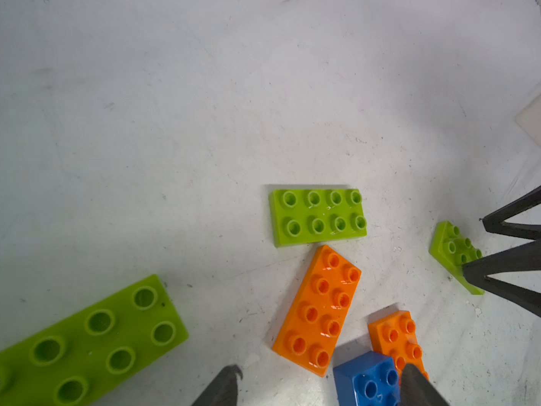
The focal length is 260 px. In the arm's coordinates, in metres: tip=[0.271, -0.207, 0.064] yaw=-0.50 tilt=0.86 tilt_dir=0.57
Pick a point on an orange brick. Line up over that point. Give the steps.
Orange brick: pixel (310, 330)
Spot straight below the gripper: (261, 351)
Error right in the picture ~ 0.024 m
Error up in the picture ~ 0.010 m
Picture right, in the arm's axes = (cos(yaw), sin(yaw)) = (cos(-0.50), sin(-0.50)) = (0.878, -0.479)
Picture up, in the arm's axes = (-sin(yaw), cos(yaw)) = (0.479, 0.878)
Move = error right * picture right + error up * picture up = 0.024 * (0.878, -0.479) + 0.010 * (0.479, 0.878) = (0.026, -0.003) m
New position = tip + move = (0.271, -0.207) + (0.026, -0.003) = (0.297, -0.210) m
Length of the move = sqrt(0.026**2 + (-0.003)**2) = 0.026 m
Already lined up (within 0.02 m)? 0.026 >= 0.02, so no
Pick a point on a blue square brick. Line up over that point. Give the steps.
Blue square brick: pixel (366, 378)
Spot straight below the gripper: (261, 351)
Error right in the picture ~ 0.053 m
Error up in the picture ~ -0.013 m
Picture right, in the arm's axes = (cos(yaw), sin(yaw)) = (cos(-0.50), sin(-0.50)) = (0.878, -0.479)
Picture up, in the arm's axes = (-sin(yaw), cos(yaw)) = (0.479, 0.878)
Move = error right * picture right + error up * picture up = 0.053 * (0.878, -0.479) + (-0.013) * (0.479, 0.878) = (0.040, -0.037) m
New position = tip + move = (0.271, -0.207) + (0.040, -0.037) = (0.311, -0.244) m
Length of the move = sqrt(0.040**2 + (-0.037)**2) = 0.054 m
Already lined up (within 0.02 m)? 0.054 >= 0.02, so no
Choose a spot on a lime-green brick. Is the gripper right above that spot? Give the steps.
Lime-green brick: pixel (33, 384)
Spot straight below the gripper: (261, 351)
Error right in the picture ~ -0.085 m
Error up in the picture ~ -0.002 m
Picture right, in the arm's axes = (cos(yaw), sin(yaw)) = (cos(-0.50), sin(-0.50)) = (0.878, -0.479)
Picture up, in the arm's axes = (-sin(yaw), cos(yaw)) = (0.479, 0.878)
Move = error right * picture right + error up * picture up = -0.085 * (0.878, -0.479) + (-0.002) * (0.479, 0.878) = (-0.076, 0.039) m
New position = tip + move = (0.271, -0.207) + (-0.076, 0.039) = (0.195, -0.168) m
Length of the move = sqrt((-0.076)**2 + 0.039**2) = 0.085 m
Lined up (within 0.02 m)? 0.085 >= 0.02, so no
